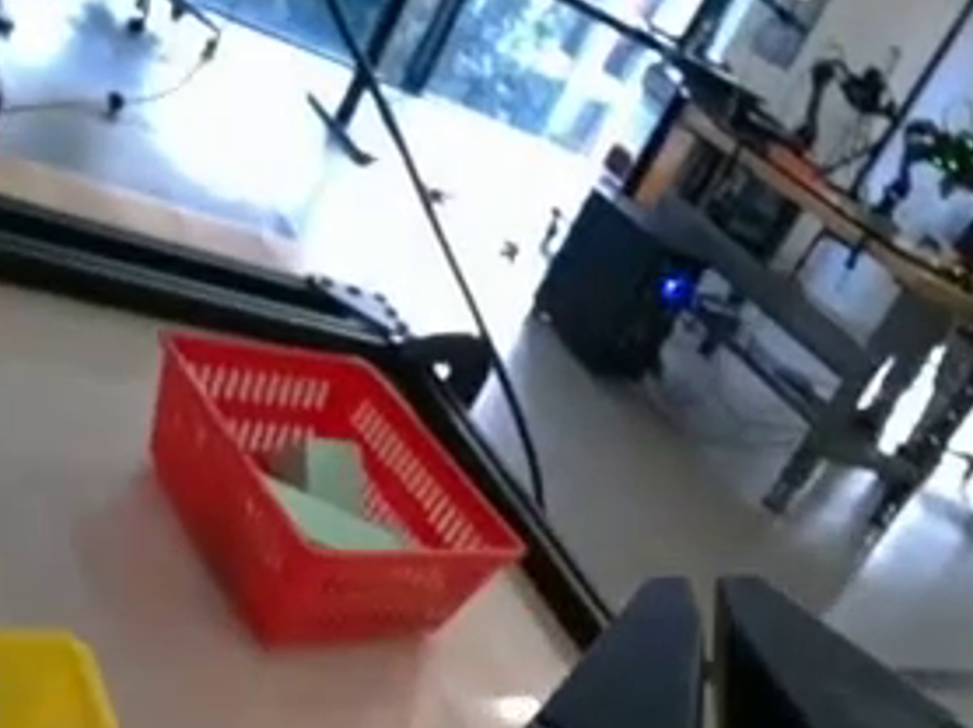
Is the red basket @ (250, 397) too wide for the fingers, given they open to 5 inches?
Yes
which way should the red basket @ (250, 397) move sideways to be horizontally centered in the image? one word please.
right
